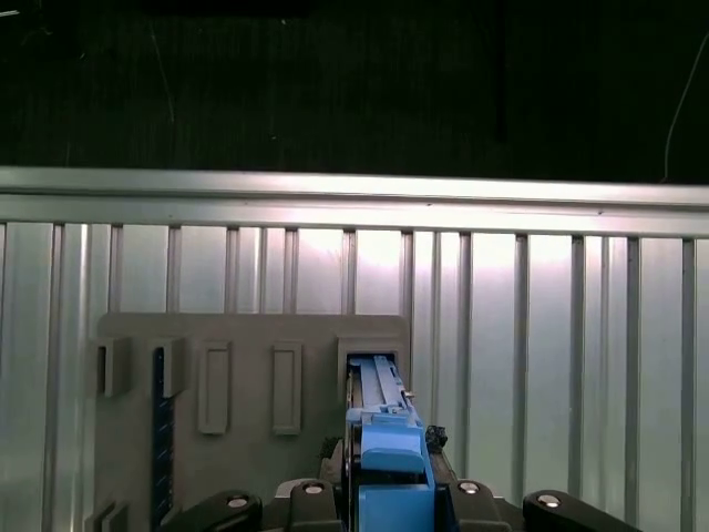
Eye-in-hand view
> Where along the depth axis is the holder block near (243, 356), counting from the camera? No need to be exact.
11 in
> Where along the depth axis is point (365, 134), counting from the camera? No need to be exact.
44 in
> Where along the depth axis is point (233, 294), counting from the camera? No need to be exact.
12 in
> Where along the depth axis is point (197, 272), counting from the camera? No need to be exact.
12 in
> Where along the depth axis is the disk near (389, 442), counting from the camera? No need to be exact.
5 in
> Where along the depth axis is point (541, 348), counting from the camera? No need to be exact.
12 in
> Which object, point (432, 367) or point (43, 22), has more distance to the camera?
point (43, 22)
> How far off is point (172, 364) from whoever took this picture? No need to be exact.
11 in
